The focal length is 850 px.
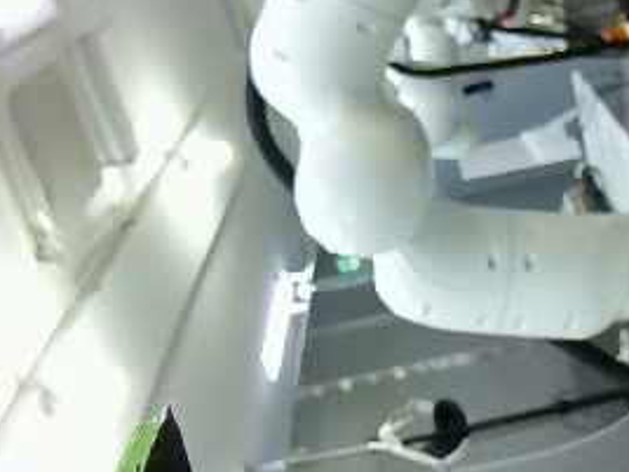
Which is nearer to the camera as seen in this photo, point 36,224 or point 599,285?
point 599,285

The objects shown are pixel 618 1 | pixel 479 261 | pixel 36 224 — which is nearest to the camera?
pixel 479 261

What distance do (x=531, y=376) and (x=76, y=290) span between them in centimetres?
241.5

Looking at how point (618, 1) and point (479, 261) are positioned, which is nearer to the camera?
point (479, 261)

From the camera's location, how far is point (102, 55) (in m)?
3.407

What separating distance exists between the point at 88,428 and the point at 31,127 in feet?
3.307

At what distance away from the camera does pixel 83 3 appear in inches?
133.20

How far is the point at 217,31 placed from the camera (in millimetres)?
5088

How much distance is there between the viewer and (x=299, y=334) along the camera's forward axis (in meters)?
4.811

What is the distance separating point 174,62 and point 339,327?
1773 millimetres

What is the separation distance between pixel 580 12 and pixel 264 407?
2.688m

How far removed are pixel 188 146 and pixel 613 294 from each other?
11.945 ft

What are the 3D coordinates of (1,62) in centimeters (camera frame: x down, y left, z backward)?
(-56.1, 104.0, -267.4)

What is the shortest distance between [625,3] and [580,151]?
33.22 inches

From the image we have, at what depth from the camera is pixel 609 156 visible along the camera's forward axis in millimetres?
2429

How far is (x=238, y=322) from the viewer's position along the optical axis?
423.5cm

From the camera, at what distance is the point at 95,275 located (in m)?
2.919

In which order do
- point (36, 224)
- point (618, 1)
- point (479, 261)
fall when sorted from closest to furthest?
point (479, 261) → point (618, 1) → point (36, 224)

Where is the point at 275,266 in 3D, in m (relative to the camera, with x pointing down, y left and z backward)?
(0.179, 0.228, -5.035)

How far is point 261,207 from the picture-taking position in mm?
5050

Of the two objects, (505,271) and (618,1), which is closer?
(505,271)

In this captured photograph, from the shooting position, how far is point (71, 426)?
257.4cm

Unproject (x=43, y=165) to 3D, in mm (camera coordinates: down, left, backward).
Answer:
(-231, 918, -2806)
